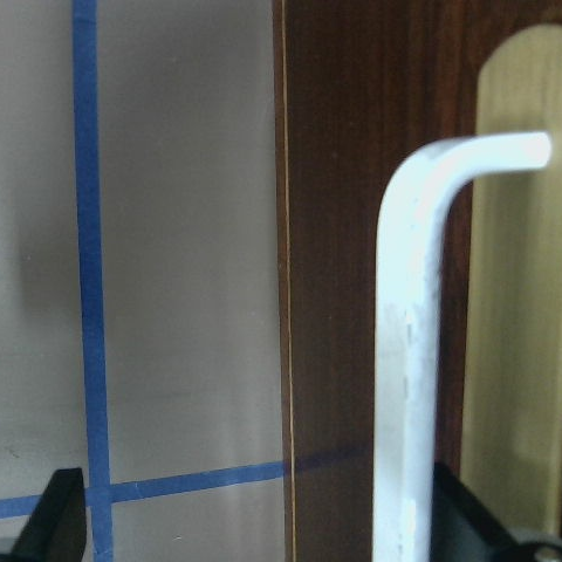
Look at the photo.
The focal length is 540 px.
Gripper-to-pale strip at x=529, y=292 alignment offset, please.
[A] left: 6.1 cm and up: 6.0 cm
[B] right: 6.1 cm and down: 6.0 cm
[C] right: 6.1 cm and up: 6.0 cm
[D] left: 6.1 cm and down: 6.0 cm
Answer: [C]
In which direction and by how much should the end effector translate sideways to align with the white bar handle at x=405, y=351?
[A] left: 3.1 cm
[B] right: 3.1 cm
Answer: [B]
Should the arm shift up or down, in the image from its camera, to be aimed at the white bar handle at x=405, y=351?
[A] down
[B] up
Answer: [B]
